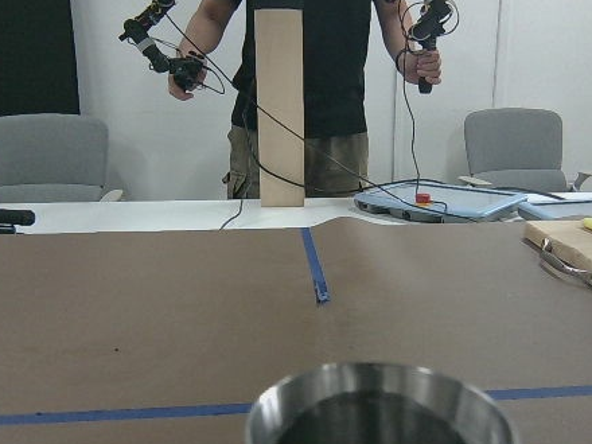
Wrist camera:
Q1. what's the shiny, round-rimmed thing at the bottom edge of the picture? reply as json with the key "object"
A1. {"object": "metal bowl or pot"}

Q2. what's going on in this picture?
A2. someone is standing at a table in a white-walled room with grey chairs, holding up wired handheld gadgets while a few items sit around the tabletop.

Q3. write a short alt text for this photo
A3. A person in a black shirt stands behind a brown-covered table, holding a black cabled device in each hand.

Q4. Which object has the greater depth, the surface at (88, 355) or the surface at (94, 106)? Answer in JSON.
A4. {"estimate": "surface at (94, 106)"}

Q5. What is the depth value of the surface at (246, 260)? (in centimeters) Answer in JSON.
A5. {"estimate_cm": 61.3}

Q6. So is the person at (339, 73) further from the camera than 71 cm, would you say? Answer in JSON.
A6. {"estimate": true}

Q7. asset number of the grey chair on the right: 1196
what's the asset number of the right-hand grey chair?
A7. it's 1196

